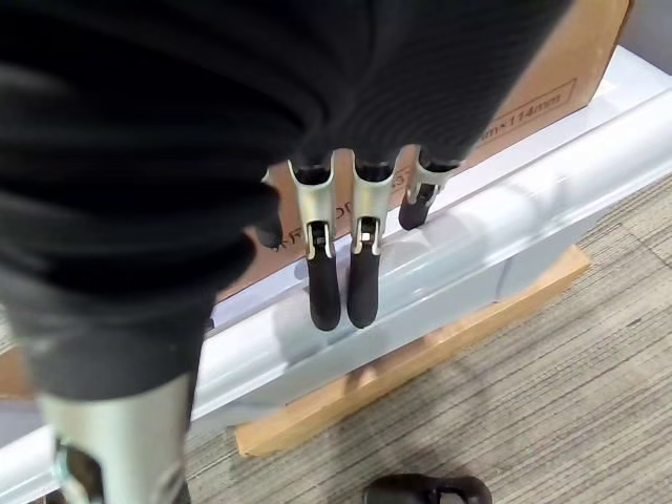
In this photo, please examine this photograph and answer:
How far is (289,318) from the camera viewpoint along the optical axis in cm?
17.5

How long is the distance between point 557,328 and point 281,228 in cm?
70.1

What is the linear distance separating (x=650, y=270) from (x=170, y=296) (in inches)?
36.07

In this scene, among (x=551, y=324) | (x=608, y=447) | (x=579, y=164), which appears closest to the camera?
(x=579, y=164)

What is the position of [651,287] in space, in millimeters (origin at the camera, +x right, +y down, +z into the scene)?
(651, 39, 652)

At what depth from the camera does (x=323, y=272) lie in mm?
140

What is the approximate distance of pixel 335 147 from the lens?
8.8 cm

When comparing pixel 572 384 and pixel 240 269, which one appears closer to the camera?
pixel 240 269

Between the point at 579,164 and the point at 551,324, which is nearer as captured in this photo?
the point at 579,164

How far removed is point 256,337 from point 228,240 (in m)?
0.119

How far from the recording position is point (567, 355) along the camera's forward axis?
0.637m

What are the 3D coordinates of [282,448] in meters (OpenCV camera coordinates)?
(-0.065, 0.327, 0.604)

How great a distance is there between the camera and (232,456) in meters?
0.692

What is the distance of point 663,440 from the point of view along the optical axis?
0.553 meters

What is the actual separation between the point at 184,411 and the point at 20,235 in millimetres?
48

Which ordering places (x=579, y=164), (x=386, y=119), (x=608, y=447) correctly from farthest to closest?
(x=608, y=447) → (x=579, y=164) → (x=386, y=119)

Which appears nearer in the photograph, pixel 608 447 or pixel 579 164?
pixel 579 164

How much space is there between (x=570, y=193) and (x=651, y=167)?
0.040 meters

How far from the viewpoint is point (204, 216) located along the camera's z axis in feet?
0.185

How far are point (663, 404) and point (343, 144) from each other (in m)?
0.812

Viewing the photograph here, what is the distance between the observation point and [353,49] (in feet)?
0.204

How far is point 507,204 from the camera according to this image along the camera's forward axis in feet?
0.530

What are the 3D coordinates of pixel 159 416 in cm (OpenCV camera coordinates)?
(-3.3, 3.1, 7.0)
